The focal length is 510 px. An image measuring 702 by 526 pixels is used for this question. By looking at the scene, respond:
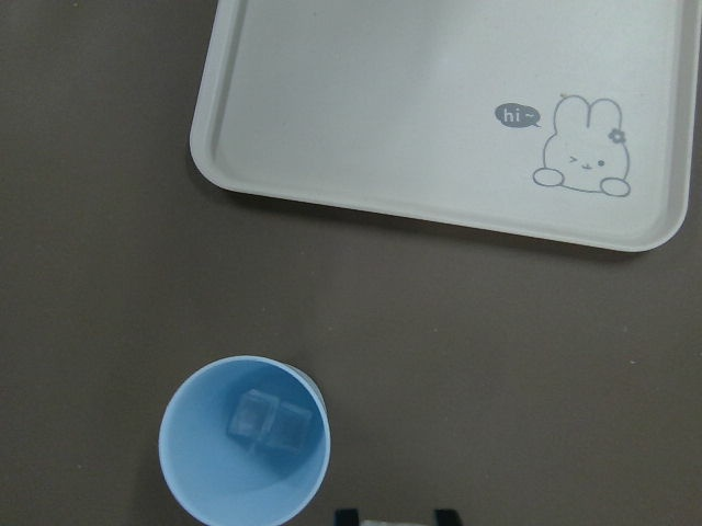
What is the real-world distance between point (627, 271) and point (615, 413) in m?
0.086

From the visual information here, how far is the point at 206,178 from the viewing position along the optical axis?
0.321 metres

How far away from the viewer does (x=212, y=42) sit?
13.17 inches

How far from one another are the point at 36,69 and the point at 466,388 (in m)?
0.356

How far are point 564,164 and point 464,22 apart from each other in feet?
0.378

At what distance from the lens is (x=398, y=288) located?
12.39 inches

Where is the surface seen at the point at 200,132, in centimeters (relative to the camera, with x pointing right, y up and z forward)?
(-9.8, 8.4, 32.8)

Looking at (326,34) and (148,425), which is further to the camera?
(326,34)

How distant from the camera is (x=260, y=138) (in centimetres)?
33.1

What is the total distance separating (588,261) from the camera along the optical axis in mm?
312

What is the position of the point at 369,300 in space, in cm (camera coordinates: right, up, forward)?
(1.0, -2.5, 31.5)

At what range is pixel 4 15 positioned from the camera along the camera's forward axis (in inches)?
13.91

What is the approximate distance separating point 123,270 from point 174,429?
130 millimetres

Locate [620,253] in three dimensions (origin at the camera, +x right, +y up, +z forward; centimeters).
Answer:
(16.5, 0.5, 31.1)

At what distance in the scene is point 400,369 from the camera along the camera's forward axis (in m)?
0.308

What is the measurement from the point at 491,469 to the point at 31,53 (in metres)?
0.407

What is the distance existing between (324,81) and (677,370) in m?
0.283

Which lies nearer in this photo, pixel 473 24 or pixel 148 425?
pixel 148 425

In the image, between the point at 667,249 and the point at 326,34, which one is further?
the point at 326,34

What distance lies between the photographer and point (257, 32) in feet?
1.120

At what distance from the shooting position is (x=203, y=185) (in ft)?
1.082
